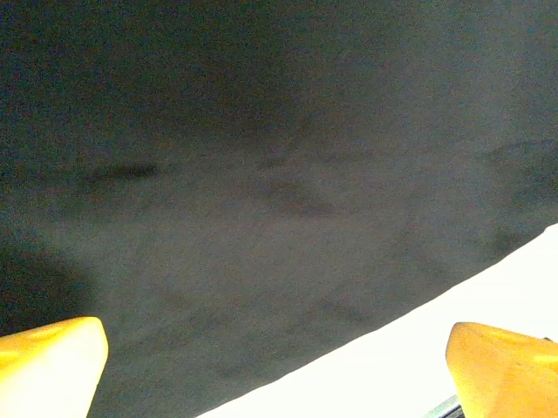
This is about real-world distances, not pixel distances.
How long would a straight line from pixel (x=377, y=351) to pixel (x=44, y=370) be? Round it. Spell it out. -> twenty centimetres
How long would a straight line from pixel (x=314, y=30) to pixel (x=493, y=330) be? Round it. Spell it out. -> ten centimetres
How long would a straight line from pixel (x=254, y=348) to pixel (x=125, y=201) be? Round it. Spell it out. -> nine centimetres
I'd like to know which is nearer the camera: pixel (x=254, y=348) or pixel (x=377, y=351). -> pixel (x=254, y=348)
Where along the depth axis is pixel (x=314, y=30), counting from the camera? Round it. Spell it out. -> eleven centimetres
